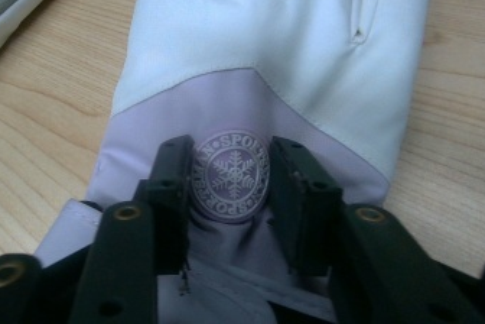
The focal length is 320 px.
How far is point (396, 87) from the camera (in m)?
0.098
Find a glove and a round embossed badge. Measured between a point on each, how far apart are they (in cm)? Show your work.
Glove: at (267, 57), depth ≈ 9.7 cm
Round embossed badge: at (231, 158), depth ≈ 9.2 cm
Offset across the image ≈ 3.3 cm
Depth offset = 9.7 - 9.2 = 0.5 cm
Total distance = √(offset across the image² + depth offset²) = √(3.3² + 0.5²) = 3.3 cm
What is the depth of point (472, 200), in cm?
10.4
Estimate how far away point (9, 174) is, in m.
0.146
